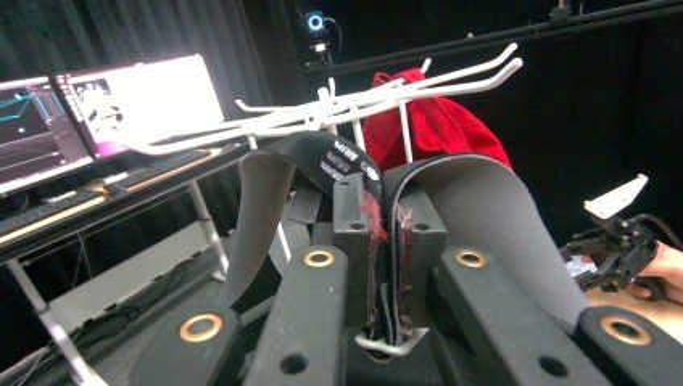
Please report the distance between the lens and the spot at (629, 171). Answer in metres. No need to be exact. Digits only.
1.1
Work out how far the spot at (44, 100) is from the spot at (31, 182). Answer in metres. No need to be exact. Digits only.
0.3
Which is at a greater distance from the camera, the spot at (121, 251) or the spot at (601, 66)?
spot at (121, 251)
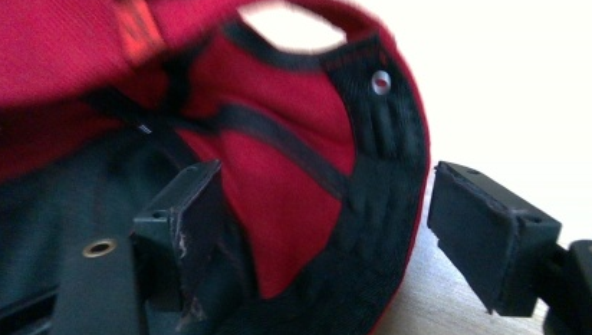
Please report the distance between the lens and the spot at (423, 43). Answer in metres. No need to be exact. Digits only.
0.2
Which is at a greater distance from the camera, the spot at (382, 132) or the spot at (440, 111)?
spot at (440, 111)
